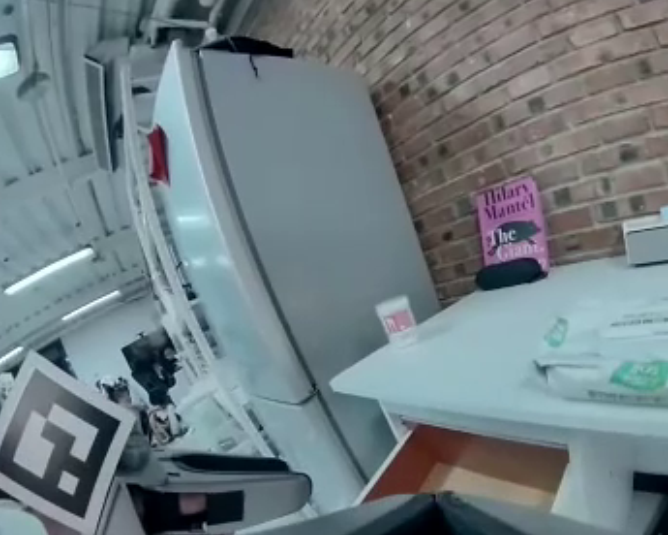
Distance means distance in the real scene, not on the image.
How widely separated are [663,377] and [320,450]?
0.671 meters

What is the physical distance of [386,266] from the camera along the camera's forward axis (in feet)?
2.616

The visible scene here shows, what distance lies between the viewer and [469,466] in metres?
0.370

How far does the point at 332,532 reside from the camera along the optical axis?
0.064 m

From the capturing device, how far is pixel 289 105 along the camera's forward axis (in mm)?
749

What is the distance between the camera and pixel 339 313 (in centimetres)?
68.6

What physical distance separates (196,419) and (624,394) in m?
2.229

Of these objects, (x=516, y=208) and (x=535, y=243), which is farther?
(x=516, y=208)

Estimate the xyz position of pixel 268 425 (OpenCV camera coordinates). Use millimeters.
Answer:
(-240, 492, 895)

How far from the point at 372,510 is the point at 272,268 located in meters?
0.576

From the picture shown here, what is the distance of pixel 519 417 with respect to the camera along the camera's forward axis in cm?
16.7

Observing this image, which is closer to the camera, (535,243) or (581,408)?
(581,408)

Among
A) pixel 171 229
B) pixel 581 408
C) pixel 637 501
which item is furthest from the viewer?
pixel 171 229

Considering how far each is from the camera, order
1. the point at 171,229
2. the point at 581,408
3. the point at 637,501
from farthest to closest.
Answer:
the point at 171,229 → the point at 637,501 → the point at 581,408

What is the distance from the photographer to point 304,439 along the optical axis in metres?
0.646

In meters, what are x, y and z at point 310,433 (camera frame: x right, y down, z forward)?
(-0.070, 0.357, 0.600)

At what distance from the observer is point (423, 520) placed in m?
0.070

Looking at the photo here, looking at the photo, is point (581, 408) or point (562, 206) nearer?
point (581, 408)

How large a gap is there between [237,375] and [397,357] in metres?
0.673

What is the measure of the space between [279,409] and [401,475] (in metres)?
0.393

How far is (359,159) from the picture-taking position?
0.837 metres

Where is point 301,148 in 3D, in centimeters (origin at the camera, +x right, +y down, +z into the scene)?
(-8.5, -28.3, 74.0)

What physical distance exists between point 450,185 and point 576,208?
0.365m
